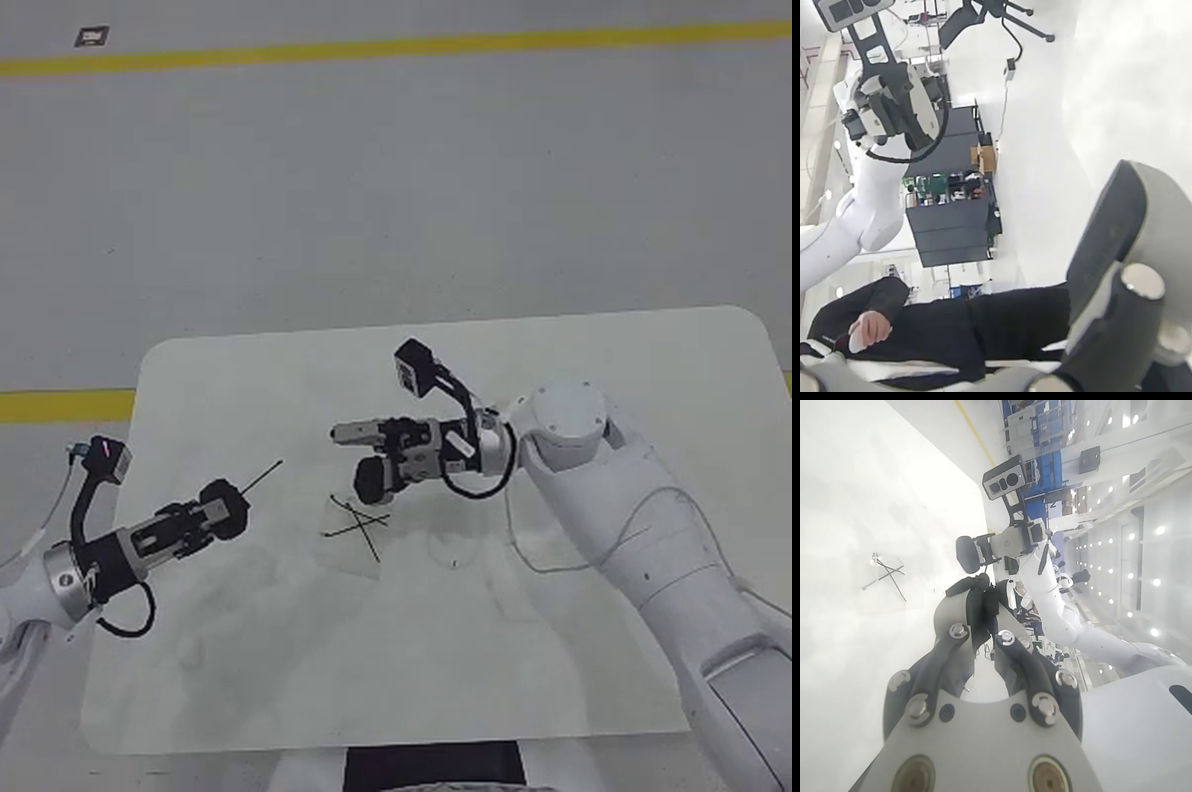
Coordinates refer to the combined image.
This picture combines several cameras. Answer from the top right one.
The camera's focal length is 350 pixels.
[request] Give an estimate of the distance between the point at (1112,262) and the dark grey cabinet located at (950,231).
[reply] approx 521.5 centimetres
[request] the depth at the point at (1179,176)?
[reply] It's 31.8 centimetres away.
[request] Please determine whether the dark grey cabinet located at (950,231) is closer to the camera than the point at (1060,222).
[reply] no
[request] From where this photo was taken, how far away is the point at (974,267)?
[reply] Roughly 584.2 centimetres from the viewpoint.
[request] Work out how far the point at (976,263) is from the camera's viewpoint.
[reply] 584.8 centimetres from the camera.
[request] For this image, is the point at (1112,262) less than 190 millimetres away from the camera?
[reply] yes
